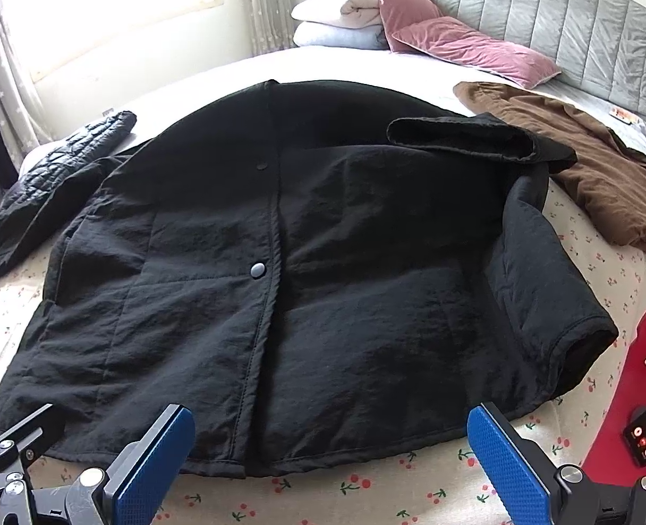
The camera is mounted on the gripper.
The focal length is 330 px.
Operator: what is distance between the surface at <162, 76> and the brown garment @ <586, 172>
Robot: about 2.529 meters
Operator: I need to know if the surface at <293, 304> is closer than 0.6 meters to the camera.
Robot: yes
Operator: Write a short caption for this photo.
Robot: Black jacket spread on a bed
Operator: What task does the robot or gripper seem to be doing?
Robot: Probably folding clothes
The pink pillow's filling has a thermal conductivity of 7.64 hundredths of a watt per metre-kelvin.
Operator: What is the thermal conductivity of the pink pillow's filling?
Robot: It is 7.64 hundredths of a watt per metre-kelvin.
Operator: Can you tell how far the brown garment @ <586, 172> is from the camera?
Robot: about 0.385 meters
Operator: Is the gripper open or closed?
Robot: Open
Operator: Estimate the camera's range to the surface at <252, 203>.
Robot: about 0.336 meters
